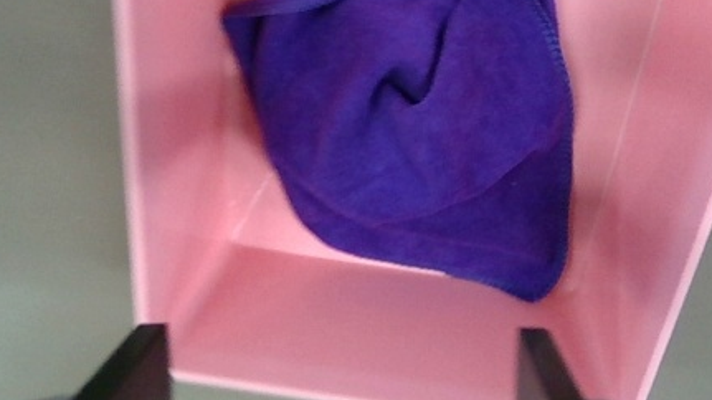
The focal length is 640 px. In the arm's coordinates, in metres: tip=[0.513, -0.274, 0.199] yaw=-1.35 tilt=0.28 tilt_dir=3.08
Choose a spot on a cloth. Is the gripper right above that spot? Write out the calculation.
Cloth: at (405, 70)
Going straight down, the gripper lands at: (392, 116)
Error right in the picture ≈ 0.007 m
Error up in the picture ≈ 0.022 m
Picture right, in the arm's axes = (cos(yaw), sin(yaw)) = (cos(-1.35), sin(-1.35)) = (0.219, -0.976)
Picture up, in the arm's axes = (-sin(yaw), cos(yaw)) = (0.976, 0.219)
Move = error right · picture right + error up · picture up = 0.007 · (0.219, -0.976) + 0.022 · (0.976, 0.219) = (0.023, -0.002) m
Target = tip + move = (0.513, -0.274) + (0.023, -0.002) = (0.536, -0.276) m
Distance to move = √(0.023² + (-0.002)²) = 0.023 m
Lined up (within 0.02 m)? 0.023 ≥ 0.02, so no
